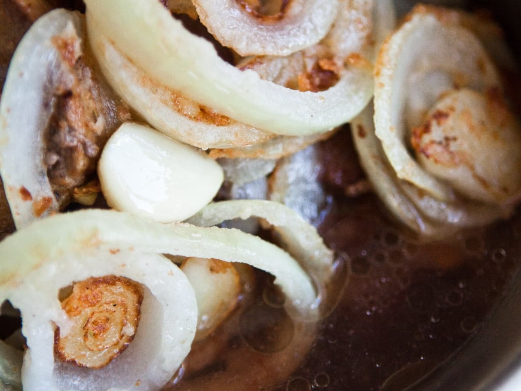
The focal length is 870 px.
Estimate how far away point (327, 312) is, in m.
0.187
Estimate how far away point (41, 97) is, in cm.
15.3
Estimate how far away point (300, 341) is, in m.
0.183
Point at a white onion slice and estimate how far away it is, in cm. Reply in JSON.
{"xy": [85, 260], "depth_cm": 14.5}
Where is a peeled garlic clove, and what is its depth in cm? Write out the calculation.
Position in the image: (155, 175)
Edges: (101, 159), (216, 192)
Size in pixels = √((216 − 101)² + (192 − 159)²) = 120 px
Actual size ≈ 2.2 cm
Depth = focal length × actual size ÷ size in pixels = 870 × 2.2 ÷ 120 = 16.0 cm
